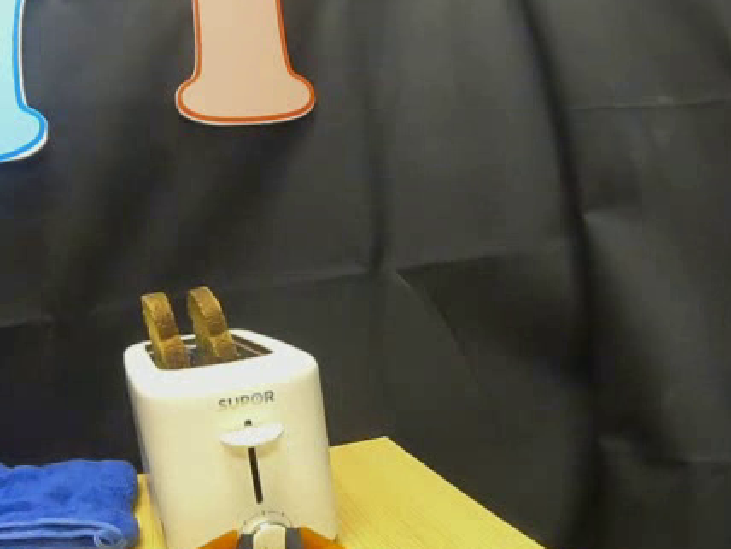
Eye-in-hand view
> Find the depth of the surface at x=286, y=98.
about 579 mm
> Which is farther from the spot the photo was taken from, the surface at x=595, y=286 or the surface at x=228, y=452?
the surface at x=595, y=286
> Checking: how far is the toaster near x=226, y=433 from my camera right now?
about 300 mm
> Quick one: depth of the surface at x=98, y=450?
about 478 mm
